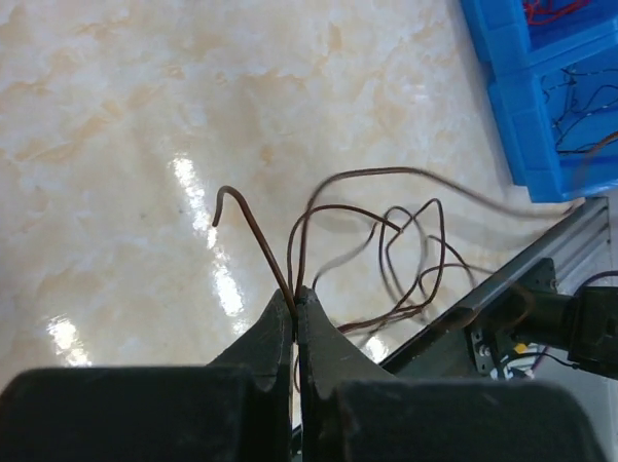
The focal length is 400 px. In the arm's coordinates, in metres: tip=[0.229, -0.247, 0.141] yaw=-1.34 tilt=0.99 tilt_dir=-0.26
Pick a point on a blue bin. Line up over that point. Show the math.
Blue bin: pixel (511, 45)
Going straight down, the gripper lands at: (181, 271)
Gap right in the picture ≈ 0.298 m
Gap up in the picture ≈ 0.199 m
Picture right, in the arm's axes = (cos(yaw), sin(yaw)) = (cos(-1.34), sin(-1.34)) = (0.229, -0.973)
Picture up, in the arm's axes = (-sin(yaw), cos(yaw)) = (0.973, 0.229)
Move = gap right × picture right + gap up × picture up = 0.298 × (0.229, -0.973) + 0.199 × (0.973, 0.229) = (0.262, -0.244) m
Goal = tip + move = (0.229, -0.247) + (0.262, -0.244) = (0.491, -0.491) m
Distance to move = √(0.262² + (-0.244)²) = 0.358 m
Lined up before the move (within 0.02 m)? 0.358 ≥ 0.02, so no
